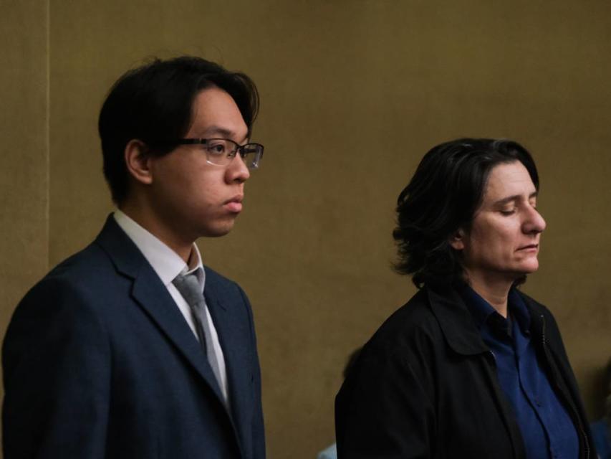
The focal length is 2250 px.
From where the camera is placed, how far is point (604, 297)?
1301cm

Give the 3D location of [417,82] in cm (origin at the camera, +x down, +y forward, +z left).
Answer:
(-79, 1209, -60)

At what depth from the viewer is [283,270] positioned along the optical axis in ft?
37.1

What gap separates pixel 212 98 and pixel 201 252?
20.0 ft

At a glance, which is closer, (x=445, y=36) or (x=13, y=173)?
(x=13, y=173)

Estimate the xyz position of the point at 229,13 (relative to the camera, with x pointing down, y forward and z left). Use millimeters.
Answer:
(-1065, 11085, 374)

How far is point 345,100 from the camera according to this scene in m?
11.7

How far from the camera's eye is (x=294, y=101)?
11.4 metres

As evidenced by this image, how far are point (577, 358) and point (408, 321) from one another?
731 cm

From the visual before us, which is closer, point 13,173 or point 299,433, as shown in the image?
point 13,173

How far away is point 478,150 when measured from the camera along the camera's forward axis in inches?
239

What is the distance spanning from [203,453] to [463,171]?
185 cm

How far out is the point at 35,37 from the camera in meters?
9.36

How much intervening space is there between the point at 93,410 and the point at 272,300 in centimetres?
727

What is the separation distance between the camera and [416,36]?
1209 cm

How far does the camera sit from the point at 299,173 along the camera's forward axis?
11422 millimetres

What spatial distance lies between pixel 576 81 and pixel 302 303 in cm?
250

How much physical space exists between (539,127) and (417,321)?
7.23 m

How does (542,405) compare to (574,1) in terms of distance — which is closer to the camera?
(542,405)

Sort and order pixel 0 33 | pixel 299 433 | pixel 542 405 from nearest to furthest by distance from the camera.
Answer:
pixel 542 405
pixel 0 33
pixel 299 433

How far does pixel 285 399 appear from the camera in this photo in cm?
1128

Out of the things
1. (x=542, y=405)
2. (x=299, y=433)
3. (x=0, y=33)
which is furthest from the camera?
(x=299, y=433)

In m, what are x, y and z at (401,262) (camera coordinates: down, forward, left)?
(0.09, 6.24, -0.27)
